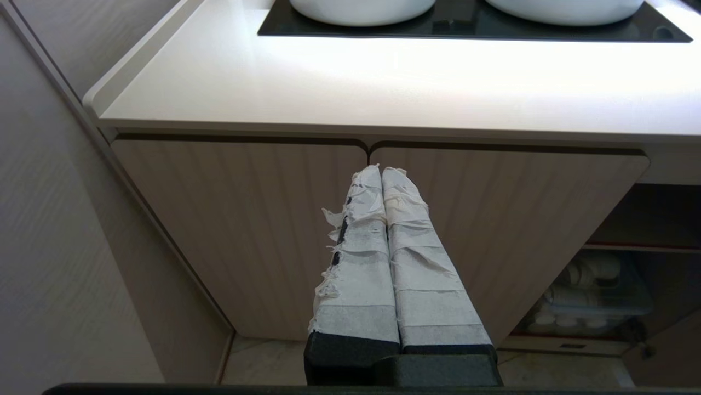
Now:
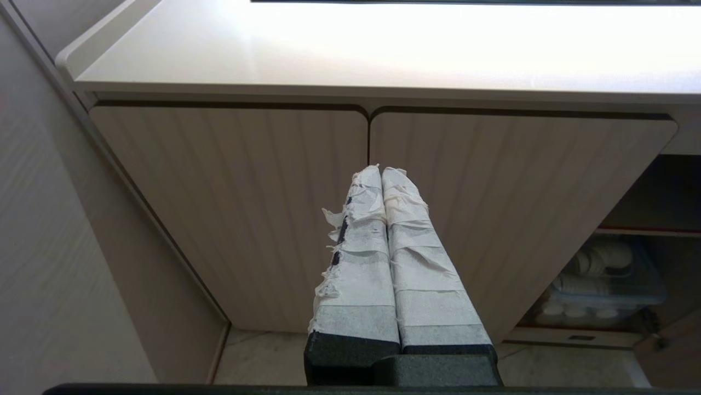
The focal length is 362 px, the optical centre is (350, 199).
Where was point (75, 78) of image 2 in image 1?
[100, 115]
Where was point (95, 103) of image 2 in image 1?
[116, 136]
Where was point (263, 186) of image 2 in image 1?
[269, 209]
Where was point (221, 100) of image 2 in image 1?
[232, 135]
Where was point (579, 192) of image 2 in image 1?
[563, 216]
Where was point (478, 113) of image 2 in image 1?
[468, 148]
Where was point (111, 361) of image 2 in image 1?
[126, 371]
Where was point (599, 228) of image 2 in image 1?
[587, 244]
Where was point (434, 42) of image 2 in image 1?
[428, 79]
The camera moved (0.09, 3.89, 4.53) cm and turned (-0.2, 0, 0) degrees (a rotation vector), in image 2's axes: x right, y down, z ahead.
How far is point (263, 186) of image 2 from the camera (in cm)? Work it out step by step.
Same point in image 1: (269, 209)
Lens distortion: small
Corrected for the turn = (269, 209) rotated by (0.2, 0, 0) degrees = (269, 208)
Shift in y = 208 - 186 = 22 px
Pixels from centre = 208 - 199 = 9 px
Depth = (focal length × move down - pixels from centre × move ahead) / shift = (362 × 3.89 - 9 × 4.53) / 22 = (1408.18 - 40.77) / 22 = 1367.41 / 22 = 62.2 cm
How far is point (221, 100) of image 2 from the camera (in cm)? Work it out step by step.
Same point in image 1: (232, 135)
Lens distortion: small
Corrected for the turn = (232, 135) rotated by (0.2, 0, 0) degrees = (232, 134)
Shift in y = 134 - 100 = 34 px
Pixels from centre = 134 - 199 = -65 px
Depth = (focal length × move down - pixels from centre × move ahead) / shift = (362 × 3.89 - (-65) × 4.53) / 34 = (1408.18 - (-294.45)) / 34 = 1702.63 / 34 = 50.1 cm
